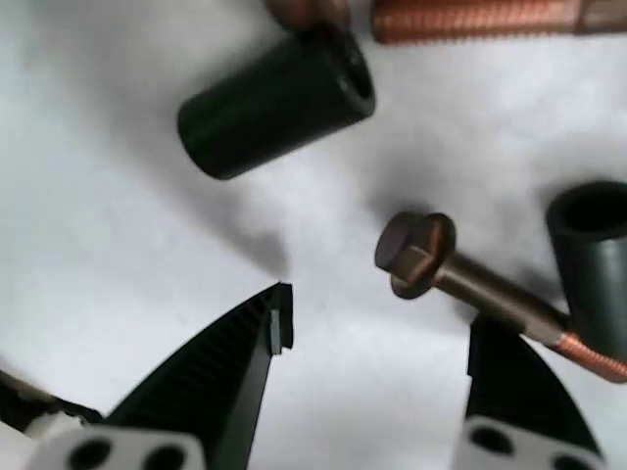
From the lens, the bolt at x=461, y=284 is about 0.117 metres away.
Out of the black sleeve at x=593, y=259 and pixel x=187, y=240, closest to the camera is the black sleeve at x=593, y=259.
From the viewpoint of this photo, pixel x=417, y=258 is 0.113 metres away.
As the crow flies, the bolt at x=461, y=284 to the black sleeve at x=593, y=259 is 0.030 metres.
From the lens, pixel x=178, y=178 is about 0.133 metres away.
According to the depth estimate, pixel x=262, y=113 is 0.100 metres from the camera.
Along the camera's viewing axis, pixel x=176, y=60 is 0.112 metres out.
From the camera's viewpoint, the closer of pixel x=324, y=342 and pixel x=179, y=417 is pixel x=179, y=417.
